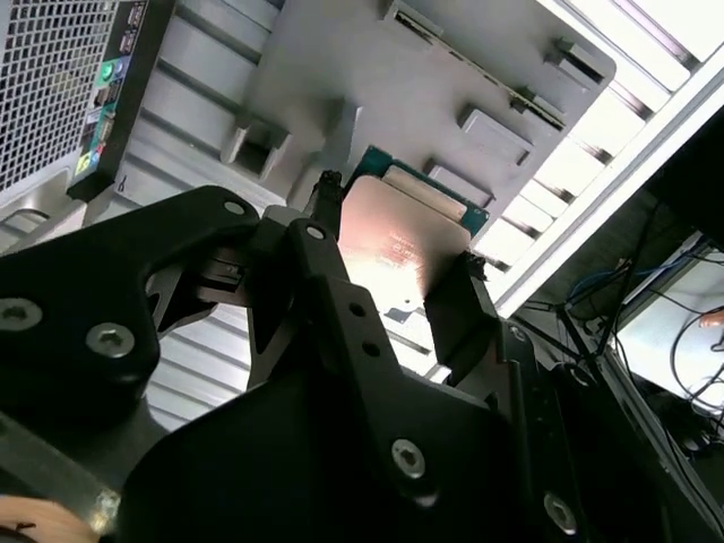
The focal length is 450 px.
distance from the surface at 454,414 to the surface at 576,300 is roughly 141 centimeters
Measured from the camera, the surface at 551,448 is 8 centimeters away.
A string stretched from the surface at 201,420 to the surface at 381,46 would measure 30 centimeters.
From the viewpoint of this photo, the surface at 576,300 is 134 centimeters away.
